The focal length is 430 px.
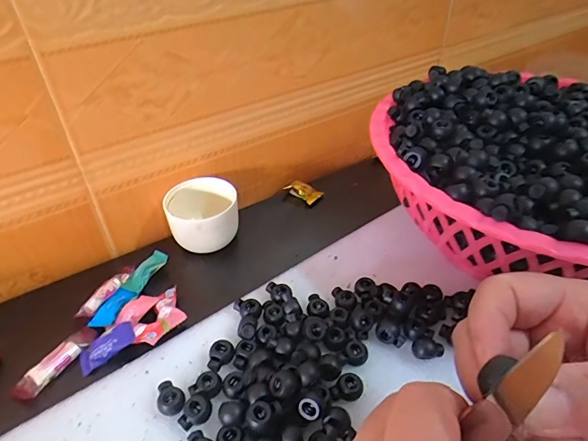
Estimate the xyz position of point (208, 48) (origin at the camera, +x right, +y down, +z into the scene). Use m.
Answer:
(-0.076, -0.152, 0.378)

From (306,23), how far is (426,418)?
1.242 feet

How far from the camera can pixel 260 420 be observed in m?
0.256

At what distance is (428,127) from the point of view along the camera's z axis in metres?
0.353

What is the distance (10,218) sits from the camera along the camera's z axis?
0.349 m

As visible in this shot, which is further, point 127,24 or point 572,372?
point 127,24

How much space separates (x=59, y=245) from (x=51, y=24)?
0.186 metres

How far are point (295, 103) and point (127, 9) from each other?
19.4cm

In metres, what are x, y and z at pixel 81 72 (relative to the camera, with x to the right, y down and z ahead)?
(-0.161, -0.113, 0.324)

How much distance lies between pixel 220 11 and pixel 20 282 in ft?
0.976

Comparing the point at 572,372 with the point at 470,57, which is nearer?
the point at 572,372

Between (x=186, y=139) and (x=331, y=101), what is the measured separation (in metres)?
0.184

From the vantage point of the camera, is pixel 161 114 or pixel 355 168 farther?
pixel 355 168

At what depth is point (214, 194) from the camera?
43.2cm

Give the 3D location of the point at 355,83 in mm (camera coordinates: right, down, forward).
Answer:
(75, -165, 514)

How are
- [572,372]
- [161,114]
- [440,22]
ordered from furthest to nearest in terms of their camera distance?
[440,22] → [161,114] → [572,372]

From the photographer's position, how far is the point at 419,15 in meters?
0.522

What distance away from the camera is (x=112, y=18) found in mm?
318

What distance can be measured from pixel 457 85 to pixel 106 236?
35.3 centimetres

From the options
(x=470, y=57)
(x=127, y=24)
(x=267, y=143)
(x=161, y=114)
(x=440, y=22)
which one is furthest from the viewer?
(x=470, y=57)

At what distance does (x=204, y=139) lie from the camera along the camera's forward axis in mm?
420

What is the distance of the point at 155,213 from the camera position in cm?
42.7

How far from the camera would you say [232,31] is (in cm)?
38.4
